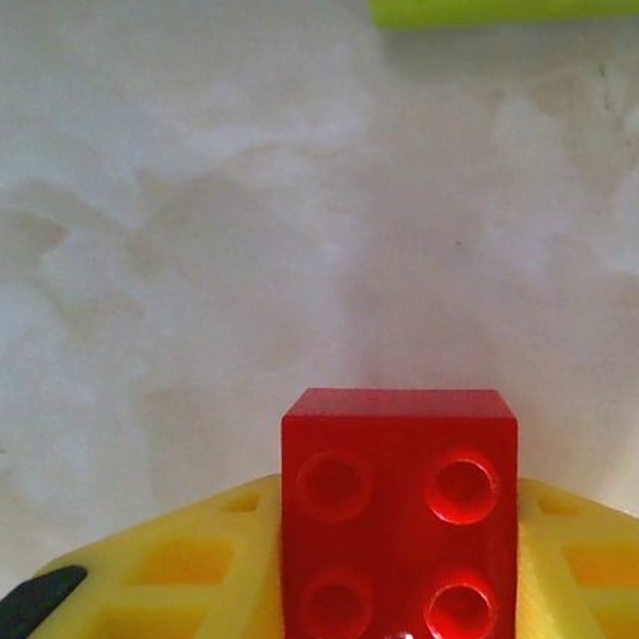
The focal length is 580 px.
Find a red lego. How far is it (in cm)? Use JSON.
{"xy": [399, 477], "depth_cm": 7.4}
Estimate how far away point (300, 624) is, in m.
0.075
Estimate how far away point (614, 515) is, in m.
0.077
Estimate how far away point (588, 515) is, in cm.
7.7
